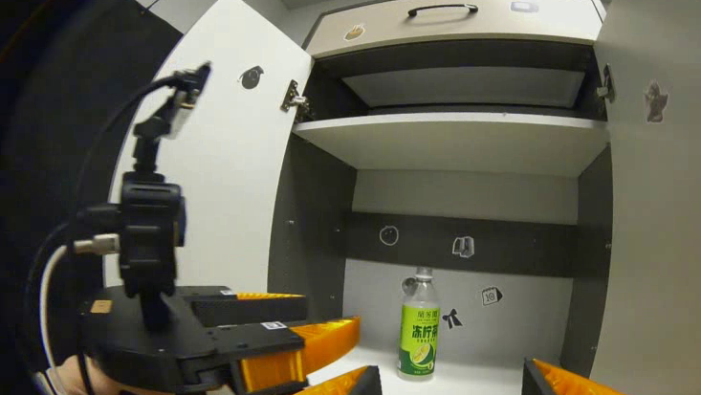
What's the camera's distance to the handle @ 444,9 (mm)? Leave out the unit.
397
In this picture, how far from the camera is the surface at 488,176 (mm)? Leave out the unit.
559
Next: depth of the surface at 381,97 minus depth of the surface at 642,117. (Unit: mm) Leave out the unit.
475
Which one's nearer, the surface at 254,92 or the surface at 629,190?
surface at 629,190
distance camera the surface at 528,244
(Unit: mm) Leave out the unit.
496
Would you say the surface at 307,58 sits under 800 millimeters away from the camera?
Yep
